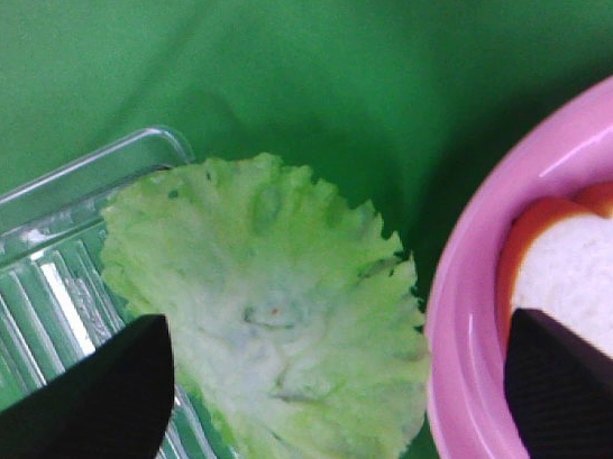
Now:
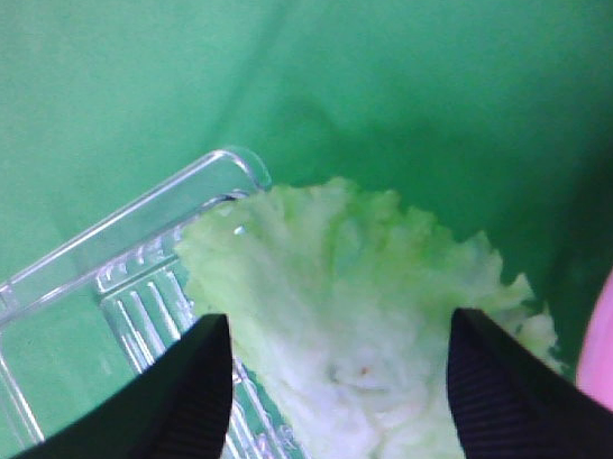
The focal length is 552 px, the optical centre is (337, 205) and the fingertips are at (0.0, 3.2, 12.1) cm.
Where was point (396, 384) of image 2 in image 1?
[300, 320]
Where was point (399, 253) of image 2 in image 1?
[308, 215]
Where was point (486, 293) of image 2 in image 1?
[370, 247]
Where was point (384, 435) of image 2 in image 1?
[288, 362]
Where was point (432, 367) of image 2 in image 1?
[329, 304]
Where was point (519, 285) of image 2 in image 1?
[393, 240]
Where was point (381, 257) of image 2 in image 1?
[294, 218]
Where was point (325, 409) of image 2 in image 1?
[239, 346]
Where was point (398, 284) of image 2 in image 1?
[306, 240]
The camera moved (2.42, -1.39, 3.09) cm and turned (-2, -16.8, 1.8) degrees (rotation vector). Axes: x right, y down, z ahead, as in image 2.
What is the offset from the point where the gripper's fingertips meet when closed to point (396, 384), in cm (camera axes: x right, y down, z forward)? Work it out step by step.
In image 1: (300, 320)
Lens distortion: small
Without the rotation = (300, 320) rotated by (2, 16.8, -1.8) degrees = (467, 301)
Shift in y = 301 − 384 = -83 px
Pixels from centre = 301 − 205 = 96 px
Depth = (focal length × move down − pixels from centre × move ahead) / shift = (552 × (-1.39) − 96 × 3.09) / (-83) = (-767.28 − 296.64) / (-83) = -1063.92 / (-83) = 12.8 cm
Right of the camera = (x − centre x) × depth / focal length = (396 − 337) × 12.8 / 552 = 1.4 cm
Down from the camera = (y − centre y) × depth / focal length = (384 − 205) × 12.8 / 552 = 4.2 cm
From the fingertips = (right, down, depth) − fingertips = (1.4, 4.2, 12.8) − (0.0, 3.2, 12.1) = (1.4, 1.0, 0.7) cm
Would closing now pinch that exact spot? maybe
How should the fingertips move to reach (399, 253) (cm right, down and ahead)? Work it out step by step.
In image 1: (308, 215)
Lens distortion: small
Without the rotation = (308, 215) rotated by (2, 16.8, -1.8) degrees = (473, 194)
Shift in x = 473 − 399 = 74 px
Pixels from centre = 473 − 337 = 136 px
Depth = (focal length × move right − pixels from centre × move ahead) / shift = (552 × 2.42 − 136 × 3.09) / 74 = (1335.84 − 420.24) / 74 = 915.6 / 74 = 12.4 cm
Right of the camera = (x − centre x) × depth / focal length = (399 − 337) × 12.4 / 552 = 1.4 cm
Down from the camera = (y − centre y) × depth / focal length = (253 − 205) × 12.4 / 552 = 1.1 cm
From the fingertips = (right, down, depth) − fingertips = (1.4, 1.1, 12.4) − (0.0, 3.2, 12.1) = (1.4, -2.1, 0.3) cm
Would closing now pinch that exact spot? no
